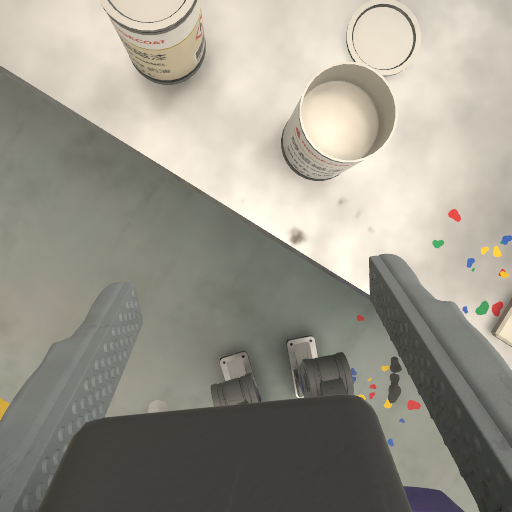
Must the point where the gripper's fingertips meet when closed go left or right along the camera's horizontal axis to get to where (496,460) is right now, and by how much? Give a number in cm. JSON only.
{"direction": "right", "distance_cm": 4.1}

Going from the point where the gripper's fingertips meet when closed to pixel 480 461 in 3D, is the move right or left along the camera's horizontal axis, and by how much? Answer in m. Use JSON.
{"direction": "right", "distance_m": 0.041}

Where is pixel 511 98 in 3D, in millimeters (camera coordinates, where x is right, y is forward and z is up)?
(298, 557, 184)

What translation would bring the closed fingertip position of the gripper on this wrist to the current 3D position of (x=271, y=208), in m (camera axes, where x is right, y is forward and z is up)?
(0.019, 0.376, 0.066)

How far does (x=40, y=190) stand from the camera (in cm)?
136.1

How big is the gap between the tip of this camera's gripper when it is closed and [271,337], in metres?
1.273

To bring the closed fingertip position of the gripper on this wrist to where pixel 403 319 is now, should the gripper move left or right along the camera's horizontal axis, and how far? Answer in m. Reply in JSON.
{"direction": "right", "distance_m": 0.040}

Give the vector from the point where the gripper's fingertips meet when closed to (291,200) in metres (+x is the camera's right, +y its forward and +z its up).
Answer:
(0.041, 0.377, 0.075)

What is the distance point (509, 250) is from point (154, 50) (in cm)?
45.0

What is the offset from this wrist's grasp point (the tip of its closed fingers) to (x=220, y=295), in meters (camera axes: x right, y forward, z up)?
(-0.104, 1.237, -0.104)

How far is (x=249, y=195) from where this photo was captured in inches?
21.33

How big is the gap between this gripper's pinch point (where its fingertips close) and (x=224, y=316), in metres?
1.254

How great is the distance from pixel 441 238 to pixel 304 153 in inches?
8.49

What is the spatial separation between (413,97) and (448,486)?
1349 millimetres

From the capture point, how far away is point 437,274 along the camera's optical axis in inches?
22.03

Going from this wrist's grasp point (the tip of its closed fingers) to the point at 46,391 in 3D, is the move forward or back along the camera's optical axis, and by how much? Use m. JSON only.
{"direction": "back", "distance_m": 0.059}

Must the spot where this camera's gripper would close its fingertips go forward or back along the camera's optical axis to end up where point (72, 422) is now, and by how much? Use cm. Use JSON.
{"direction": "back", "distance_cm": 6.3}

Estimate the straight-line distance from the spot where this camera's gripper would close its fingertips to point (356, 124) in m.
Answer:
0.331

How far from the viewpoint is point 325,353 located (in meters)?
1.432

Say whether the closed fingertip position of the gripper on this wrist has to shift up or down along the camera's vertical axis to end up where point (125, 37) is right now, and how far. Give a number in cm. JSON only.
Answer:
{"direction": "up", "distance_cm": 20.7}
